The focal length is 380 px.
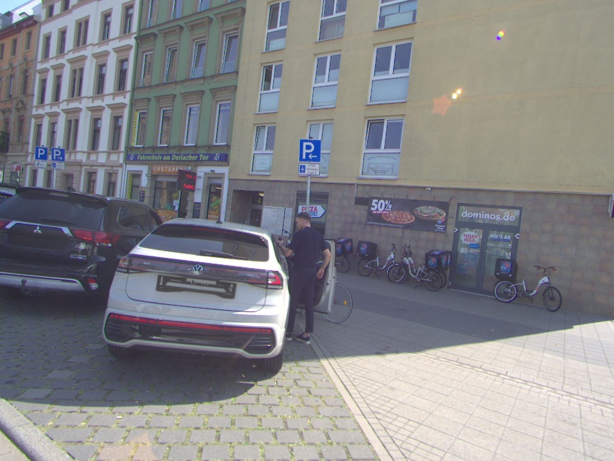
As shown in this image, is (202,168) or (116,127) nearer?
(202,168)

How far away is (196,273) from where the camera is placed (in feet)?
10.8

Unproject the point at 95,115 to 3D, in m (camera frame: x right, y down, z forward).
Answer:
(-14.11, -7.39, 26.40)

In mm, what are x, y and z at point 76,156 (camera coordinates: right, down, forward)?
(-15858, -4854, 27258)

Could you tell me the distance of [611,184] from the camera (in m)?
9.92

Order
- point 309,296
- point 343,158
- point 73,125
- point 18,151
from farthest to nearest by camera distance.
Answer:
point 18,151 > point 73,125 > point 343,158 > point 309,296

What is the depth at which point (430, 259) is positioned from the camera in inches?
445

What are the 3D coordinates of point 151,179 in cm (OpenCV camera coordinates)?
(-888, -279, 2240)

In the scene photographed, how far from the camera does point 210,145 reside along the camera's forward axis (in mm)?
19655

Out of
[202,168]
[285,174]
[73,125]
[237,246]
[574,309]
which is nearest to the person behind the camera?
[237,246]

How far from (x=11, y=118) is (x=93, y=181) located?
14590 mm

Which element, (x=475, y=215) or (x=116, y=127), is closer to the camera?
(x=475, y=215)

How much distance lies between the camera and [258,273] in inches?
137

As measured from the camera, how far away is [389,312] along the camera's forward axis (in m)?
8.06

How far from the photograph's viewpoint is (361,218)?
1436 cm

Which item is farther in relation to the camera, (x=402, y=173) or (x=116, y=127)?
(x=116, y=127)

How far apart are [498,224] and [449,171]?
2.30 meters

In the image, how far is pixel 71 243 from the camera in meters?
5.11

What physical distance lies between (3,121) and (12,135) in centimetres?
297

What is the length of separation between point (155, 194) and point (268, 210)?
9033mm

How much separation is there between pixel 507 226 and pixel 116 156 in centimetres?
2307

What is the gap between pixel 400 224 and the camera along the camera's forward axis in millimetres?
13400

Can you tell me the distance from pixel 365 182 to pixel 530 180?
217 inches
